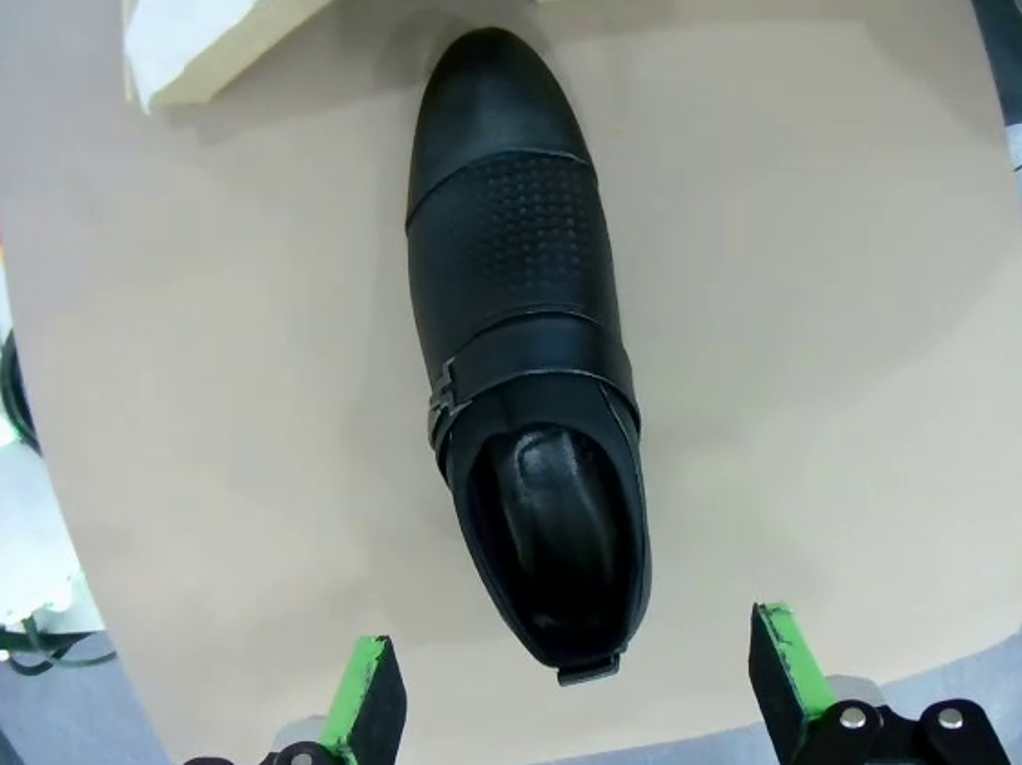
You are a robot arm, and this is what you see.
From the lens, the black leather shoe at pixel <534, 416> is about 21.1 cm away.
